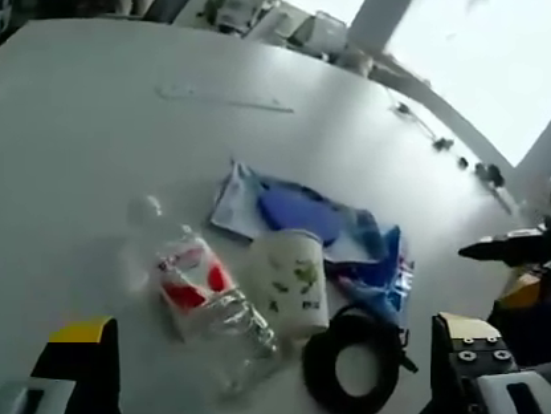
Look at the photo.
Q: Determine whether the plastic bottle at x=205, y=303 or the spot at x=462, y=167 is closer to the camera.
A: The plastic bottle at x=205, y=303.
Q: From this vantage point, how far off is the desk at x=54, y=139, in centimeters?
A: Around 27.1cm.
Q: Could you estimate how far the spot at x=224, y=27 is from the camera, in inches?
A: Around 104.7in.
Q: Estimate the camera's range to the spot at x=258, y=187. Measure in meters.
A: Around 0.349m.
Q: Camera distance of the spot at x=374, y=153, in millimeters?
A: Around 625mm.
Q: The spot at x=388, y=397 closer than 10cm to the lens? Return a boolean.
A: False
